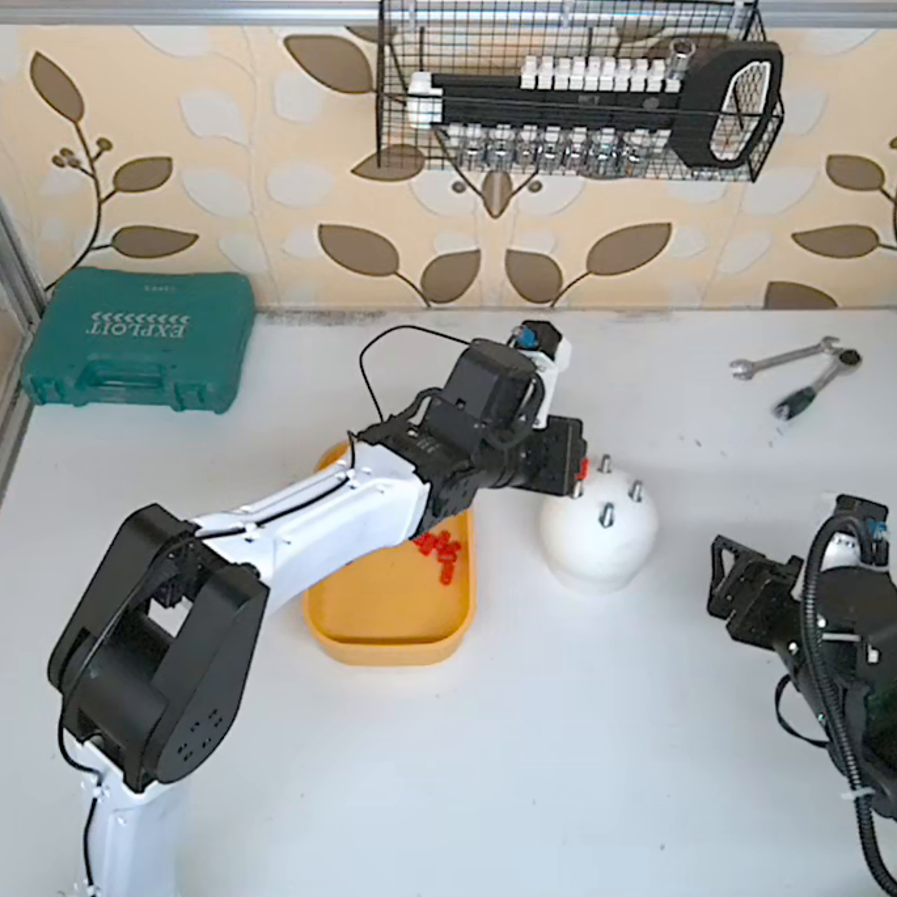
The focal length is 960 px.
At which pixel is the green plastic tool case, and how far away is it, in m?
(104, 338), 1.139 m
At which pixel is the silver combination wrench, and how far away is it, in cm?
(744, 367), 116.9 cm
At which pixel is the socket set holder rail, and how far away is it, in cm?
(710, 102), 85.2 cm
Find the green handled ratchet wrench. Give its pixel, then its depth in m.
(792, 403), 1.115 m
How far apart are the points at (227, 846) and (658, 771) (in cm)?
40.6
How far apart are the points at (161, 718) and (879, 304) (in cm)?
108.9
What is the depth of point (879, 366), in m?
1.181
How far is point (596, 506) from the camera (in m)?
0.906
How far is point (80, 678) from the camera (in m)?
0.526
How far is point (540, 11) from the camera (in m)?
0.928
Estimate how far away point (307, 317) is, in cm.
123.7
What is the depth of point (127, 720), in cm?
50.9
